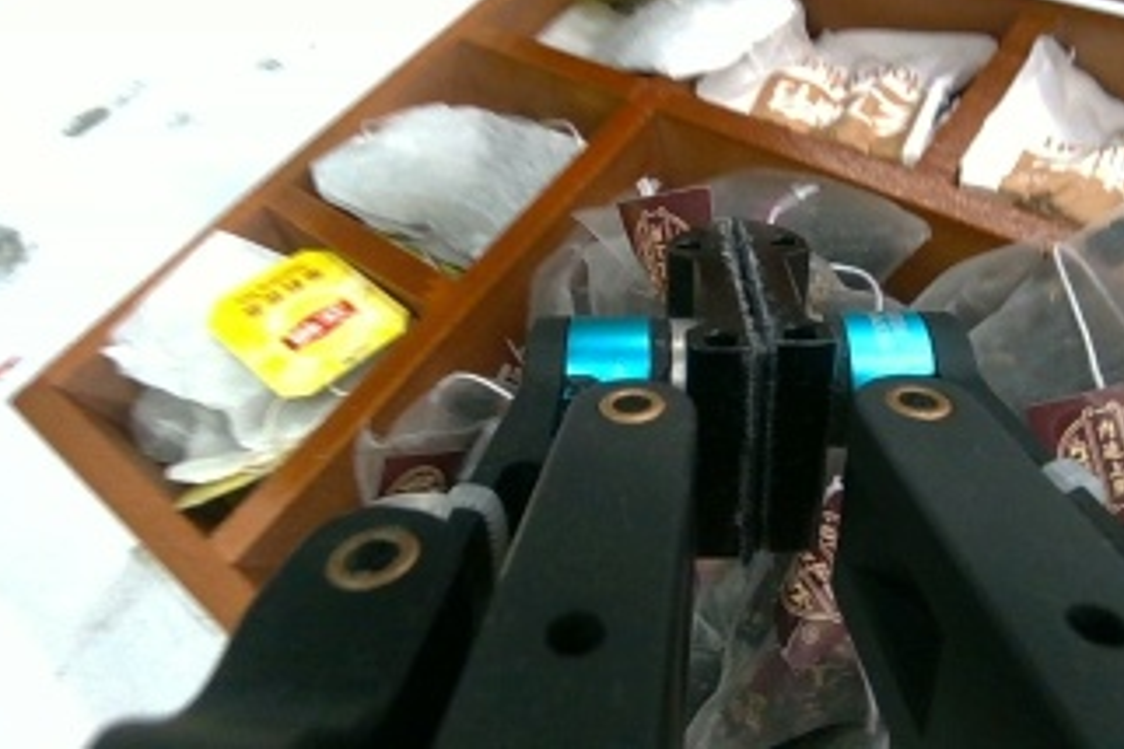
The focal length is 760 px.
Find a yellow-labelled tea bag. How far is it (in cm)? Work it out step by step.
Position in the image: (302, 320)
Endpoints: (244, 362), (368, 277)
Size in pixels = √((368 - 244)² + (362 - 277)²) = 150 px
True size ≈ 2.7 cm
Distance = focal length × true size / size in pixels = 760 × 2.7 / 150 = 13.7 cm
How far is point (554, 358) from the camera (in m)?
0.094
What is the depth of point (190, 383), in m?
0.141
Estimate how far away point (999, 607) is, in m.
0.052
